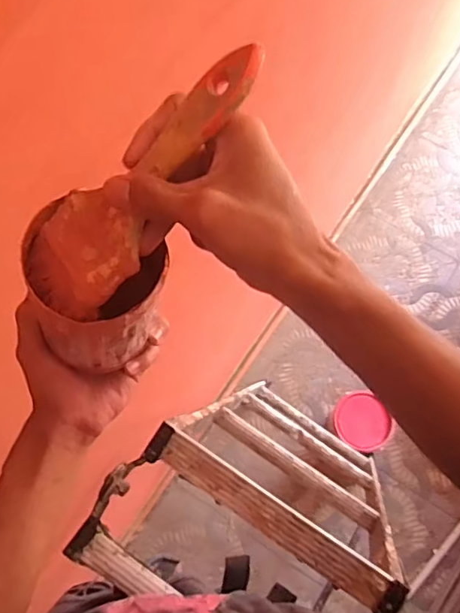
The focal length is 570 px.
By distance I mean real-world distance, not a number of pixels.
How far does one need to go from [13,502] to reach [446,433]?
31.4 cm

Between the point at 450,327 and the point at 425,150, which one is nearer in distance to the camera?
the point at 450,327

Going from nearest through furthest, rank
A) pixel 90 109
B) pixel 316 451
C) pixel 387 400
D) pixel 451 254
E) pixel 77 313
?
pixel 77 313 → pixel 387 400 → pixel 90 109 → pixel 316 451 → pixel 451 254

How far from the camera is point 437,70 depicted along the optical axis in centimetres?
201.4

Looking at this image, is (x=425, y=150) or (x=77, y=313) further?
(x=425, y=150)

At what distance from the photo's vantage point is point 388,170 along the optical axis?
2.159 m

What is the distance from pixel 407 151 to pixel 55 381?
202.2 centimetres

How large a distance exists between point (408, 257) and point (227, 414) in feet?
4.436

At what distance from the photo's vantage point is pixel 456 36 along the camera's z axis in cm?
186.4

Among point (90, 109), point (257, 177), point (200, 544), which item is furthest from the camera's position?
point (200, 544)

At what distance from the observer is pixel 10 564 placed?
40.9 centimetres

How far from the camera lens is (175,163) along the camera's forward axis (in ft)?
1.010

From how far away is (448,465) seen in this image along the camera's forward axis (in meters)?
0.375

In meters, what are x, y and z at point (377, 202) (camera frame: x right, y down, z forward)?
(0.544, -0.383, 2.073)

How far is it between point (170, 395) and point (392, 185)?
1.130 meters

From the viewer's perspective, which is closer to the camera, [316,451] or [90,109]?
[90,109]

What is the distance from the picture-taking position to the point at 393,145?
2141 millimetres

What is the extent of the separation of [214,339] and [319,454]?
26.21 inches

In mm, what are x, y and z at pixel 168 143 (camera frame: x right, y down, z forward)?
(-33, -88, 305)

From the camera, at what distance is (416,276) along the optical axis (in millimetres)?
1978

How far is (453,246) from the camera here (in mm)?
2026

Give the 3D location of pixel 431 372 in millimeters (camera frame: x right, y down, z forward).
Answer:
(121, 40, 339)

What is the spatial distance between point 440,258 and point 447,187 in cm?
30.0
